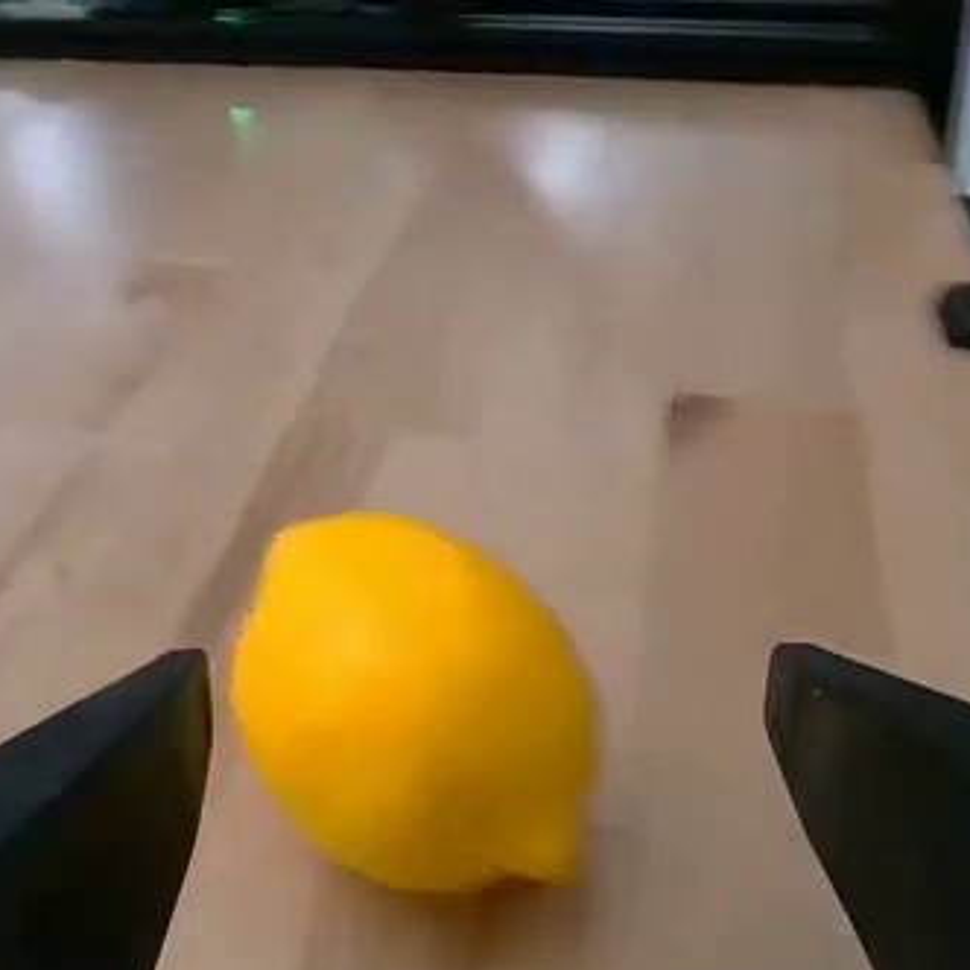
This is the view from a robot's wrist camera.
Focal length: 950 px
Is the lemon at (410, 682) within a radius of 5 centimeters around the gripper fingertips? yes
